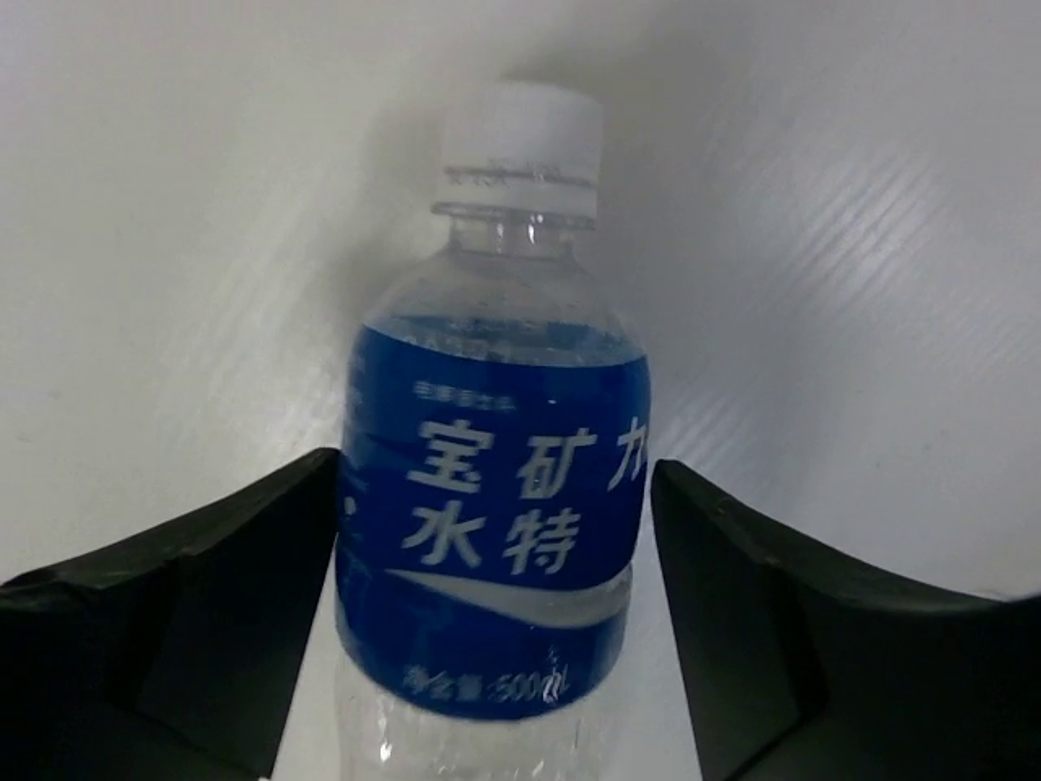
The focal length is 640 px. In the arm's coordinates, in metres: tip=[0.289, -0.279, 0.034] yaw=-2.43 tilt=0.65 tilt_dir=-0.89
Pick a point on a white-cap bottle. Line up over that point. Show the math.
White-cap bottle: pixel (493, 472)
Where the gripper would land: (494, 467)
Error right in the image ≈ 0.001 m
Error up in the image ≈ 0.014 m
Image right, in the arm's axes = (cos(yaw), sin(yaw)) = (cos(-2.43), sin(-2.43)) = (-0.757, -0.653)
Image up, in the arm's axes = (-sin(yaw), cos(yaw)) = (0.653, -0.757)
Move = error right × image right + error up × image up = 0.001 × (-0.757, -0.653) + 0.014 × (0.653, -0.757) = (0.008, -0.011) m
Goal = tip + move = (0.289, -0.279) + (0.008, -0.011) = (0.297, -0.290) m
Distance to move = √(0.008² + (-0.011)²) = 0.014 m
Lined up before the move (within 0.02 m)? 0.014 < 0.02, so yes
